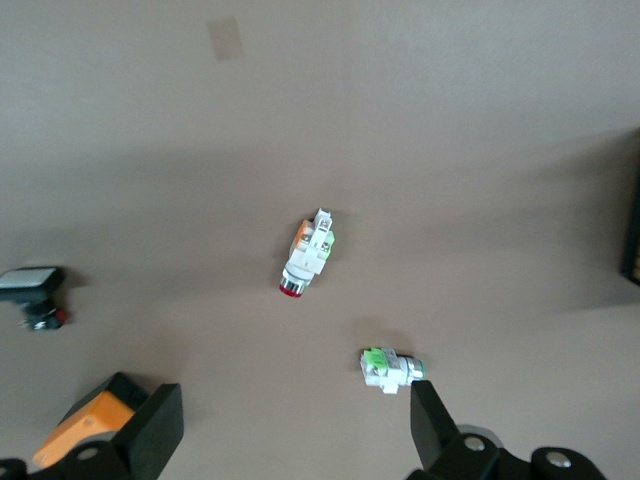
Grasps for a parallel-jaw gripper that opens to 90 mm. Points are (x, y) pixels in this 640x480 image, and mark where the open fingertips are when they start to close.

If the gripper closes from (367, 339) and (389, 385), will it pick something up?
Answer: Yes

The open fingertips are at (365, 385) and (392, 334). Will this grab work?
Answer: Yes

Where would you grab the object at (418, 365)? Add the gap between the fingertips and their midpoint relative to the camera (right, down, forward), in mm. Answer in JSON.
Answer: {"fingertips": [[378, 390], [399, 335]], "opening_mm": 74, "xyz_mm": [70, 128, 414]}

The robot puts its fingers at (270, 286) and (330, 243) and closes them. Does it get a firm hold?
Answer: No

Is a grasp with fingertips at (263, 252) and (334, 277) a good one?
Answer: Yes

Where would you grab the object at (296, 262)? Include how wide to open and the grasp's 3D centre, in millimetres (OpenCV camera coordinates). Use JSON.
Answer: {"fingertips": [[281, 239], [330, 261]], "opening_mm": 51, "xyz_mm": [-16, 6, 362]}

